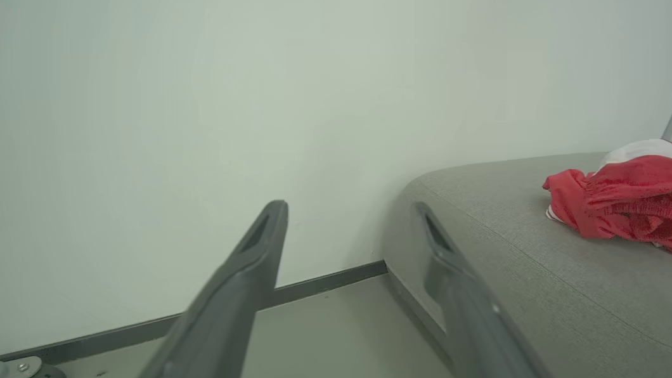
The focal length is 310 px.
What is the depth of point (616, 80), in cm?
97.5
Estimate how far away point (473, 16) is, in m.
0.626
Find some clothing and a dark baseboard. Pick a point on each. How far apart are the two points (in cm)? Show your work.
Clothing: pixel (656, 197), depth: about 37.6 cm
Dark baseboard: pixel (58, 352), depth: about 54.8 cm
Offset across the image: about 98.2 cm
Depth offset = 54.8 - 37.6 = 17.2 cm
Total distance = sqrt(offset across the image^2 + depth offset^2) = sqrt(98.2^2 + 17.2^2) = 99.7 cm
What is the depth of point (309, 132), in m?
0.590
